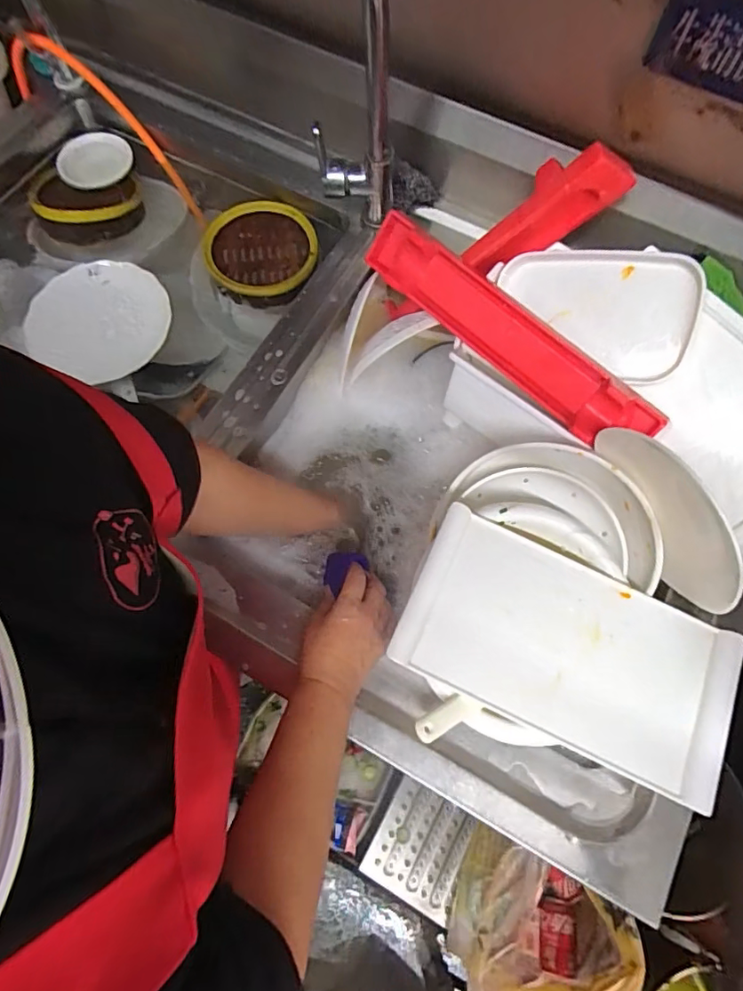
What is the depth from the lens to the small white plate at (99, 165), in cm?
81.7
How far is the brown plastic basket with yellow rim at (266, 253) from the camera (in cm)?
77.7
